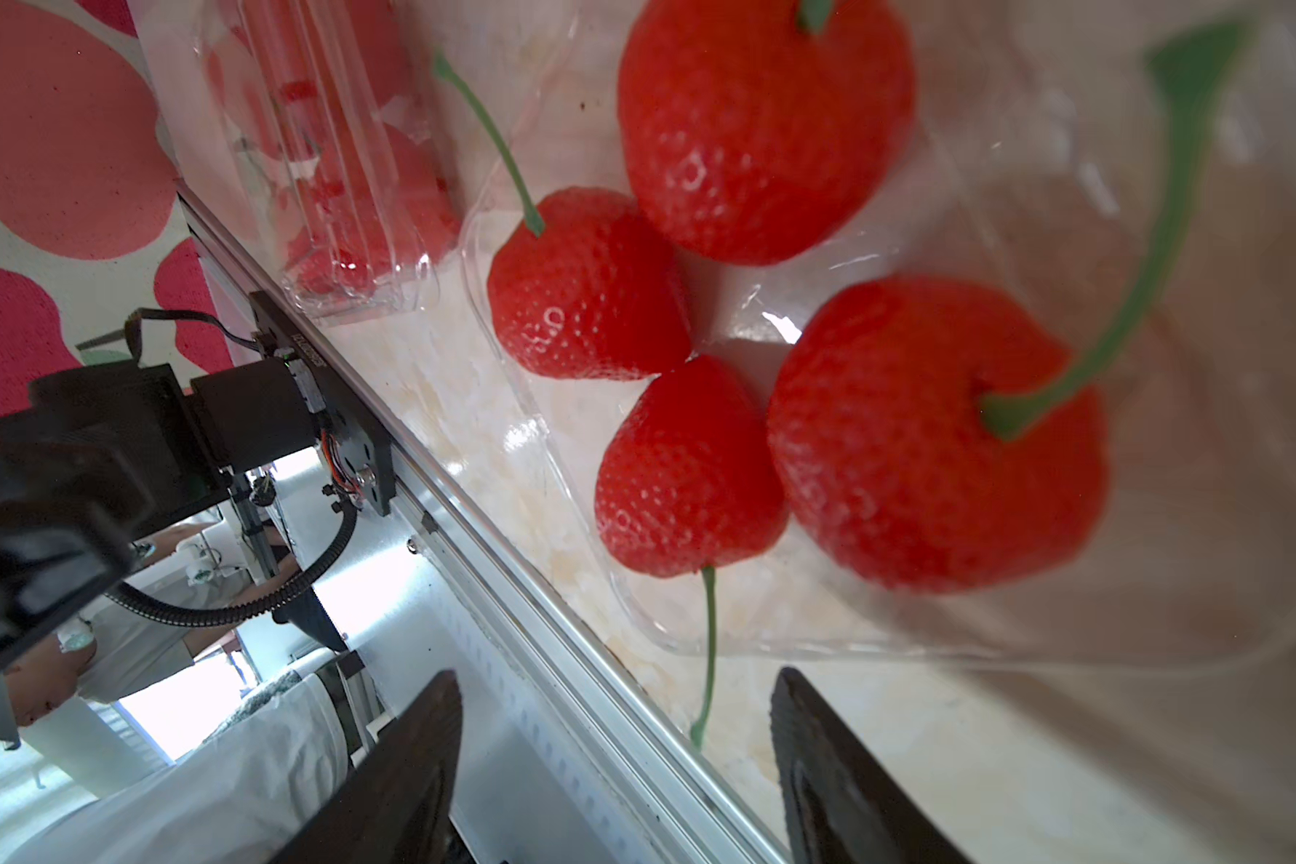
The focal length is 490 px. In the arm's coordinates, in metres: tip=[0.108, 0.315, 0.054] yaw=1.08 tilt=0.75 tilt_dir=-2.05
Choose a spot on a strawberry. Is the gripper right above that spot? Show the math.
Strawberry: at (765, 116)
Where the gripper would land: (729, 580)
Error right in the image ~ 0.010 m
Error up in the image ~ 0.092 m
Image right, in the arm's axes = (cos(yaw), sin(yaw)) = (cos(1.08), sin(1.08)) = (0.471, 0.882)
Image up, in the arm's axes = (-sin(yaw), cos(yaw)) = (-0.882, 0.471)
Move = error right * image right + error up * image up = 0.010 * (0.471, 0.882) + 0.092 * (-0.882, 0.471) = (-0.076, 0.052) m
Target = tip + move = (0.108, 0.315) + (-0.076, 0.052) = (0.032, 0.367) m
Length of the move = sqrt((-0.076)**2 + 0.052**2) = 0.092 m
Lined up (within 0.02 m)? 0.092 >= 0.02, so no
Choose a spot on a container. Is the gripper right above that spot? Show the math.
Container: at (1017, 198)
Where the gripper would land: (729, 580)
Error right in the image ~ 0.034 m
Error up in the image ~ 0.084 m
Image right, in the arm's axes = (cos(yaw), sin(yaw)) = (cos(1.08), sin(1.08)) = (0.471, 0.882)
Image up, in the arm's axes = (-sin(yaw), cos(yaw)) = (-0.882, 0.471)
Move = error right * image right + error up * image up = 0.034 * (0.471, 0.882) + 0.084 * (-0.882, 0.471) = (-0.058, 0.070) m
Target = tip + move = (0.108, 0.315) + (-0.058, 0.070) = (0.050, 0.385) m
Length of the move = sqrt((-0.058)**2 + 0.070**2) = 0.091 m
Lined up (within 0.02 m)? 0.091 >= 0.02, so no
